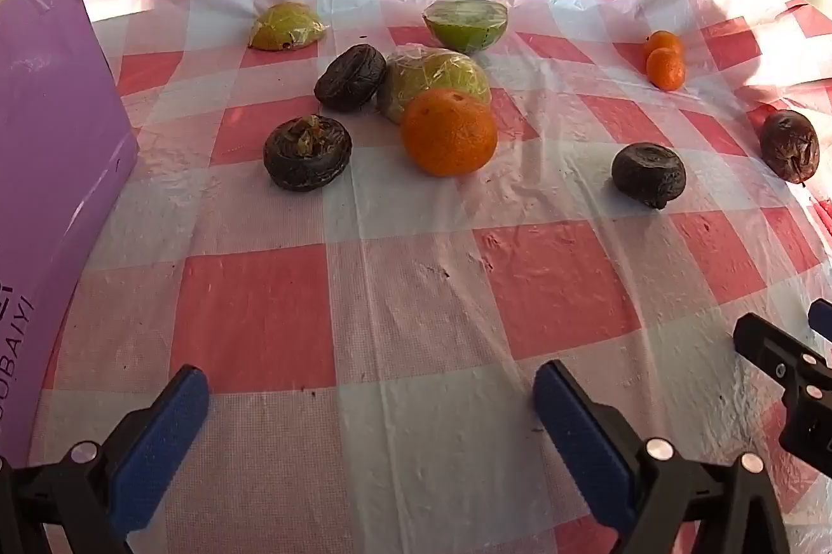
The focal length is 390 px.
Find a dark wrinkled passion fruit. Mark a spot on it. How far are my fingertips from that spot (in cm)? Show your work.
Where the fingertips would meet: pixel (371, 362), depth ≈ 13.1 cm
Dark wrinkled passion fruit: pixel (308, 150), depth ≈ 15.0 cm
Forward = object depth − fingertip depth = 15.0 − 13.1 = 1.9 cm
Right of the fingertips ≈ -2.5 cm
Down from the fingertips ≈ -7.8 cm
Total distance = √(forward² + right² + down²) = √(1.9² + (-2.5)² + (-7.8)²) = 8.4 cm
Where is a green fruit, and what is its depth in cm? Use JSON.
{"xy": [467, 27], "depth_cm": 21.8}
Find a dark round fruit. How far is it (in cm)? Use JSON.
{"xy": [647, 173], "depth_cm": 14.4}
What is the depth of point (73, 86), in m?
0.116
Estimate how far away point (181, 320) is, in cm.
12.7
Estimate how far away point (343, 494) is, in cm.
9.5
